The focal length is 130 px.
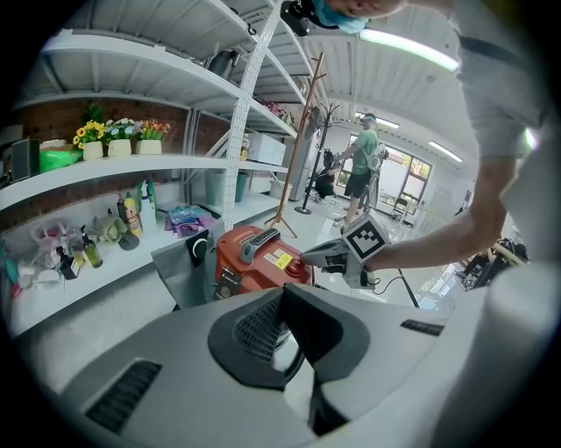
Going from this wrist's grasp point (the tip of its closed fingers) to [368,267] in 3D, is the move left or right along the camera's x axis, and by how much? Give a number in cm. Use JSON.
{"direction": "right", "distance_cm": 17.7}

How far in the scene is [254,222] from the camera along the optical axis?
1.424 m

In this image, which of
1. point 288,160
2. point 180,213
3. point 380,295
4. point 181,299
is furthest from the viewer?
point 288,160

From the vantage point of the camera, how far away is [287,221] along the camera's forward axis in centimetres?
162.6

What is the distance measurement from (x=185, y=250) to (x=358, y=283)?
0.445 m

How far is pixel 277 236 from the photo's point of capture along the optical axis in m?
0.388

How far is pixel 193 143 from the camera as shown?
2.995 feet

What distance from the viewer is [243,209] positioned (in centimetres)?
122.4

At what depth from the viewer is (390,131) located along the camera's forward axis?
3.323m

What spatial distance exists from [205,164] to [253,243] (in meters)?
0.575

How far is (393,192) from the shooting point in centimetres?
429.9

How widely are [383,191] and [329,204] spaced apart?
10.341ft

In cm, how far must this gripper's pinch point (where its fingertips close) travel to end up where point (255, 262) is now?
19.6

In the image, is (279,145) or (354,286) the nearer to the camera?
(354,286)

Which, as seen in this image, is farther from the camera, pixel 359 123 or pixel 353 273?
pixel 359 123

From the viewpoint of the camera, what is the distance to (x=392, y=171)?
13.322ft

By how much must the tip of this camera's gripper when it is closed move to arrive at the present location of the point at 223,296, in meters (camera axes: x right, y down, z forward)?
(-0.144, 0.111, 0.155)

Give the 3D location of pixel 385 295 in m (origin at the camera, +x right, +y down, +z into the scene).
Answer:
(0.816, 0.566, 0.819)

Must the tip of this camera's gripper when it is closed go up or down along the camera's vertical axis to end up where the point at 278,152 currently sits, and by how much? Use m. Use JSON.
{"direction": "up", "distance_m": 0.823}

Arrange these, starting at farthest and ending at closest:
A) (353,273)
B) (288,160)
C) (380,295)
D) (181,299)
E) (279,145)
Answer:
(288,160), (279,145), (380,295), (181,299), (353,273)

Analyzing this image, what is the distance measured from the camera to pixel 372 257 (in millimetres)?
238

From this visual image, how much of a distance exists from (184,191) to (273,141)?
959 millimetres

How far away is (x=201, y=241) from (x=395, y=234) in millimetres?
3490

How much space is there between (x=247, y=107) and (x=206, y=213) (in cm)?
74.5

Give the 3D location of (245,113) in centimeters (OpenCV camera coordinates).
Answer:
(-22.5, -68.4, 65.3)

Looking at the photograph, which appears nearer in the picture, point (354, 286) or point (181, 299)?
point (354, 286)

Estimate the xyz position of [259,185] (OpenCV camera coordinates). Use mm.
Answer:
(-391, -683, 2208)
